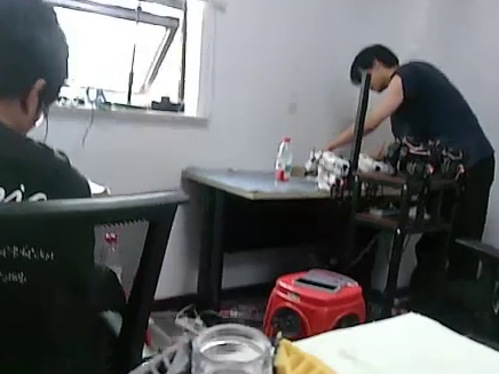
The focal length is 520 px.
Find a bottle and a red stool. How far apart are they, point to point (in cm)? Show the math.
Bottle: at (284, 161), depth: about 217.0 cm
Red stool: at (311, 302), depth: about 154.6 cm
Offset in the image plane: about 52.6 cm
Depth offset = 217.0 - 154.6 = 62.4 cm
Straight-line distance = sqrt(offset in the image plane^2 + depth offset^2) = sqrt(52.6^2 + 62.4^2) = 81.6 cm
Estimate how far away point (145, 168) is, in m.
2.120
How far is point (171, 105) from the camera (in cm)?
211.1
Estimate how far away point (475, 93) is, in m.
2.466
